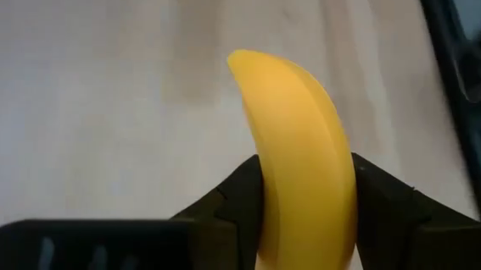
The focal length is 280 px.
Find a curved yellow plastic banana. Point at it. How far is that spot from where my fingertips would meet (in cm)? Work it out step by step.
Where the fingertips would meet: at (296, 168), depth ≈ 11.0 cm
Curved yellow plastic banana: at (298, 133), depth ≈ 7.7 cm
Ahead = object depth − fingertip depth = 7.7 − 11.0 = -3.3 cm
Right of the fingertips ≈ -0.3 cm
Down from the fingertips ≈ -1.5 cm
Straight-line distance = √(ahead² + right² + down²) = √((-3.3)² + (-0.3)² + (-1.5)²) = 3.6 cm
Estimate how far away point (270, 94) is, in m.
0.082
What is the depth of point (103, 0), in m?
0.253
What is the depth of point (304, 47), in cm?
23.3
